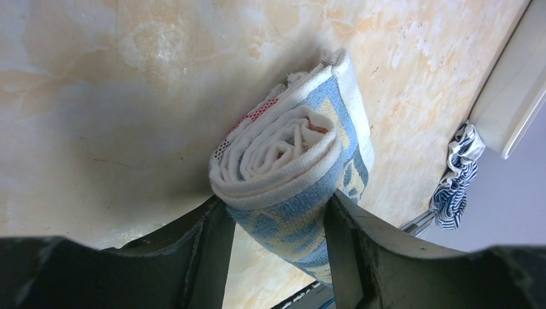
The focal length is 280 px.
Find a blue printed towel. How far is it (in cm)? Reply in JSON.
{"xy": [294, 154], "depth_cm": 11.7}
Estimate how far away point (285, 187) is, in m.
0.11
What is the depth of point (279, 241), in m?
0.13
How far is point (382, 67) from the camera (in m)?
0.21
